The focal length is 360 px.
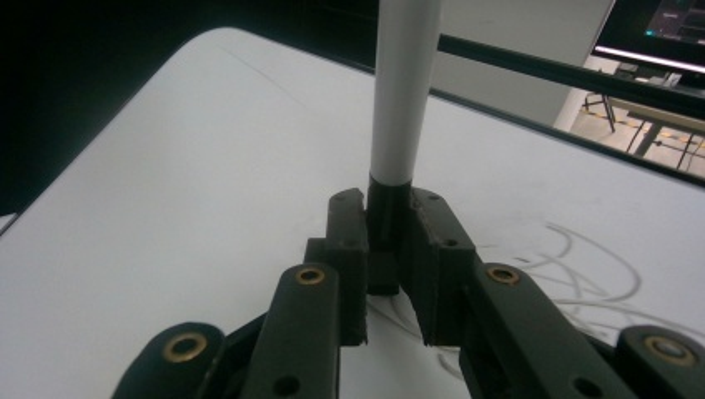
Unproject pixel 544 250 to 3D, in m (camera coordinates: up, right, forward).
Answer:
(-0.015, 0.056, 0.105)

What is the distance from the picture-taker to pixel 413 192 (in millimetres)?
98

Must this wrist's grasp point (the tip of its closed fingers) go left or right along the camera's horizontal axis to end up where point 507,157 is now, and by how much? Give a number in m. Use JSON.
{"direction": "right", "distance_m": 0.044}

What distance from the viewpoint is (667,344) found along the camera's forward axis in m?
0.056

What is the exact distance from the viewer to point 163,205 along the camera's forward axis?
0.159 metres

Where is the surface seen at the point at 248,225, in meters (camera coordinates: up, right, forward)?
(-0.010, -0.040, 0.141)

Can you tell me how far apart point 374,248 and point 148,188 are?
0.123 m

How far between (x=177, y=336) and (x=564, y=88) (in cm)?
141.1

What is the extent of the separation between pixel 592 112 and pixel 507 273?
3412 millimetres

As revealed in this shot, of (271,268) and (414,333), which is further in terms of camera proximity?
(271,268)

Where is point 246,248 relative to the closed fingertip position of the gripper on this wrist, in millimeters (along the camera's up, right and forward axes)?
(-12, -48, 24)

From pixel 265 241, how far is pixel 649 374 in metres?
0.113

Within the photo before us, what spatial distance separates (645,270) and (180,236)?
0.518ft

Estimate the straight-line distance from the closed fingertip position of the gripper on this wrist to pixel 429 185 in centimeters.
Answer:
2.6

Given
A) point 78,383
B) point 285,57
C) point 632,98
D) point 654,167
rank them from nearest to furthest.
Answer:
point 654,167
point 78,383
point 285,57
point 632,98

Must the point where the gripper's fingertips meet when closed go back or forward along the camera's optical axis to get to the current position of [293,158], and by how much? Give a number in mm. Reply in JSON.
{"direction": "forward", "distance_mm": 37}

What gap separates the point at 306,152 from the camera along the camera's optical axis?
14.9 centimetres

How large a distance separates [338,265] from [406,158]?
2.9 centimetres

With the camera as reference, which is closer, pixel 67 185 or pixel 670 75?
pixel 67 185

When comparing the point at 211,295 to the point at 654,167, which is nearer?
the point at 654,167

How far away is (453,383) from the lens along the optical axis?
0.093m

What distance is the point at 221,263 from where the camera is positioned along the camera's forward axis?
0.448 ft

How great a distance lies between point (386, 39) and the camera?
0.069 m

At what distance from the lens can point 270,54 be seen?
0.603ft

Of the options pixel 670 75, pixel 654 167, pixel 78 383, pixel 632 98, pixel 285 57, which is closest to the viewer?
pixel 654 167

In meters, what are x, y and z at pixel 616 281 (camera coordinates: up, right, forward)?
(-0.022, 0.071, 0.096)

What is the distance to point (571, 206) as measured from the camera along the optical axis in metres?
0.108
